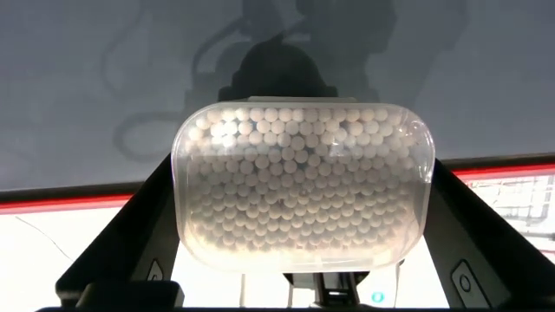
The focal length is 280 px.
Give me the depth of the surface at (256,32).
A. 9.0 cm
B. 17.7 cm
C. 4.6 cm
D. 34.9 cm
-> B. 17.7 cm
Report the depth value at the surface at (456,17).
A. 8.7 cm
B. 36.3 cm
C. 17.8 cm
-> C. 17.8 cm
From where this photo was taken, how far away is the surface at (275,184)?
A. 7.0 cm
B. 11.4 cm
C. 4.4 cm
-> B. 11.4 cm
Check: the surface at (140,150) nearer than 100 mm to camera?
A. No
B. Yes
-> A. No
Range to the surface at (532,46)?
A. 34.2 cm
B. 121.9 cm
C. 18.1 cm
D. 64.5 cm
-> C. 18.1 cm
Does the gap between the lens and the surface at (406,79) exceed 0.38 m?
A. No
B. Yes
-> A. No
